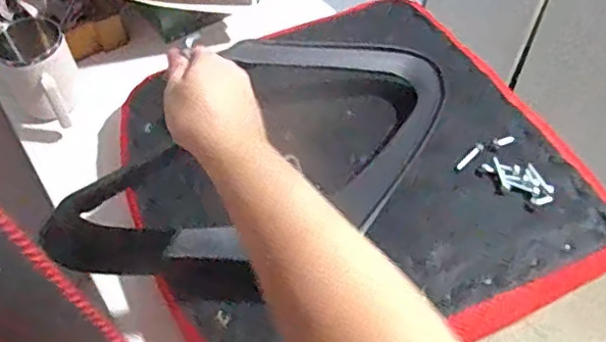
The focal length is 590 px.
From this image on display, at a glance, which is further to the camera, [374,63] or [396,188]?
[374,63]

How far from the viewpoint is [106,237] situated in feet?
1.73

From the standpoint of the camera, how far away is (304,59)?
691 mm

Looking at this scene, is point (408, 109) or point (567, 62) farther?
point (567, 62)

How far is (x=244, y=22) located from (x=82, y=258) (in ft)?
1.78

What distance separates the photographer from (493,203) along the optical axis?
0.62m

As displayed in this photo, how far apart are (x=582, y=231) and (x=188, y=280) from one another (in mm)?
386

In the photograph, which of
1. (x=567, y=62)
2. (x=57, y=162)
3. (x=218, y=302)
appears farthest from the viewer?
(x=567, y=62)

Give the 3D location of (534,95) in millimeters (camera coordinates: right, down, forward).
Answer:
(498, -165, 1325)

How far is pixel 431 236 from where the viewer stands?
599 millimetres

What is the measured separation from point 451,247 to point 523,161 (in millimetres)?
135

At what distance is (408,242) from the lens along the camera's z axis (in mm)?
590

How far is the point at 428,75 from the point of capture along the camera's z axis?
0.68 metres

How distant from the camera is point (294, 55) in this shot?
0.69 meters

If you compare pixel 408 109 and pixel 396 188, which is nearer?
pixel 396 188

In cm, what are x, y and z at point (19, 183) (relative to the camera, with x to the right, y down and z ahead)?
(-48.5, 2.1, 96.2)

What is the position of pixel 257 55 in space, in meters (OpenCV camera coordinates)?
(-0.054, -0.133, 0.674)

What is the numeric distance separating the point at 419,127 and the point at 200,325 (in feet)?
1.01

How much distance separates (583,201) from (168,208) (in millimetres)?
429

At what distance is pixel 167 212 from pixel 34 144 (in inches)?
9.86

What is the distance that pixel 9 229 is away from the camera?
0.810ft

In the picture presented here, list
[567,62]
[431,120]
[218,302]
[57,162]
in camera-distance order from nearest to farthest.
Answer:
[218,302] → [431,120] → [57,162] → [567,62]

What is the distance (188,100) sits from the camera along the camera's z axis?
1.264 ft
